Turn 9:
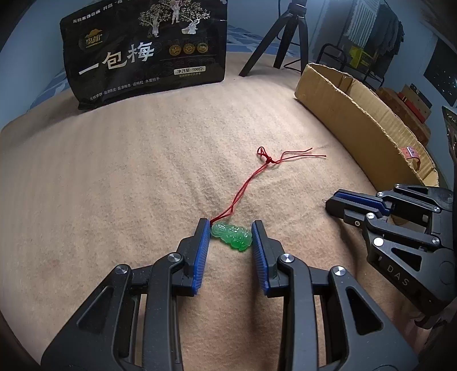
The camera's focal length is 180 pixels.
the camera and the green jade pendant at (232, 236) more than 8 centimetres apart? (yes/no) yes
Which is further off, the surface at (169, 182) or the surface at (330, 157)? the surface at (330, 157)
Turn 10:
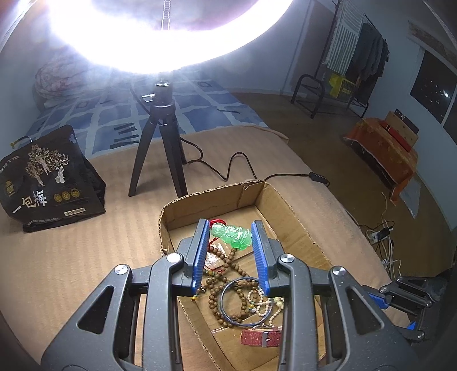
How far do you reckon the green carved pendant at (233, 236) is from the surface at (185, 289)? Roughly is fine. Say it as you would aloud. seven centimetres
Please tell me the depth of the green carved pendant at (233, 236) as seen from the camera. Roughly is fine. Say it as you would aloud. thirteen centimetres
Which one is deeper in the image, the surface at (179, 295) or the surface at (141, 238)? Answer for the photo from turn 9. the surface at (141, 238)
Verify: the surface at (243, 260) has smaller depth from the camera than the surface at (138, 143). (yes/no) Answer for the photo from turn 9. yes
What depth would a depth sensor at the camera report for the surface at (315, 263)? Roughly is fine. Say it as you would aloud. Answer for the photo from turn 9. eleven centimetres
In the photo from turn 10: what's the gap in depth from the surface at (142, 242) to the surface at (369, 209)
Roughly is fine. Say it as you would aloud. sixty-one centimetres
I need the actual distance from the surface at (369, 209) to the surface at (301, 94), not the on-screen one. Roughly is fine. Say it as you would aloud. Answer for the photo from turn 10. one hundred sixty-nine centimetres
